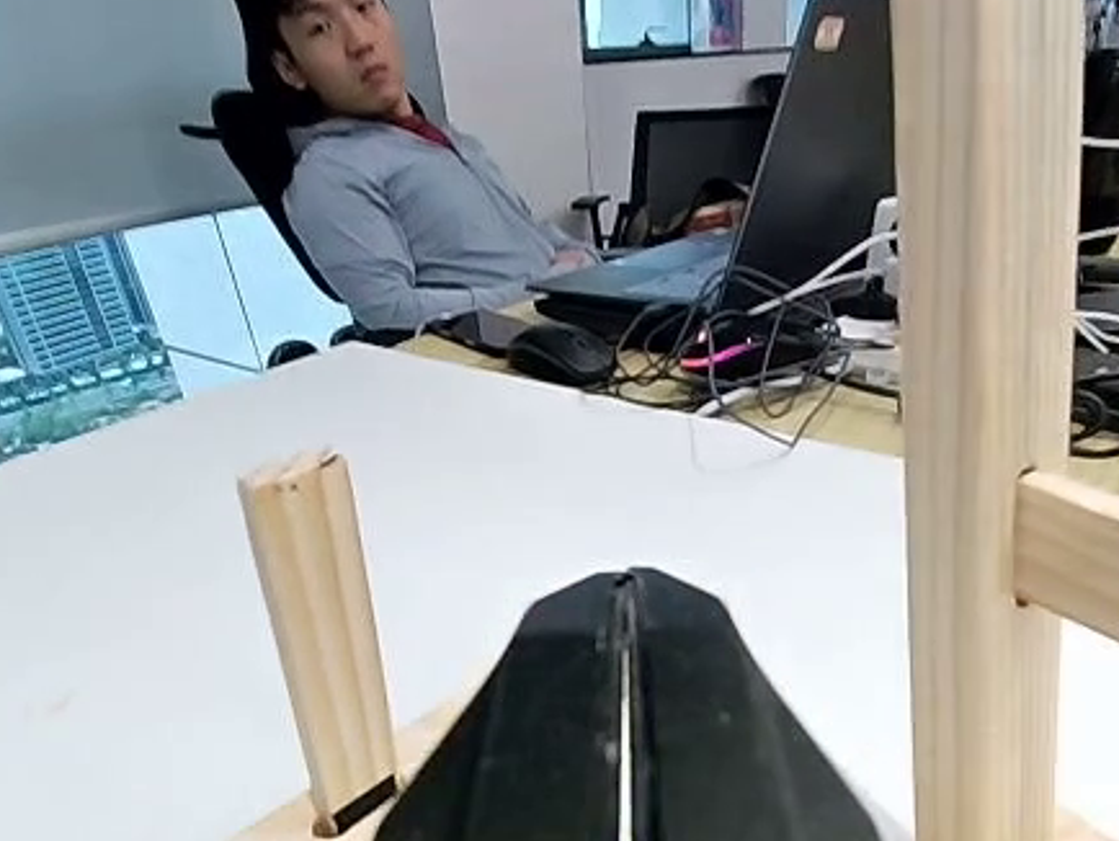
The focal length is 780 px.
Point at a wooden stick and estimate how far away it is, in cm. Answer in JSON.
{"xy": [991, 42], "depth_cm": 12.7}
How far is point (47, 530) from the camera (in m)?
0.470
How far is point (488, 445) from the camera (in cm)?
53.5
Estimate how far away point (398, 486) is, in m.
0.494
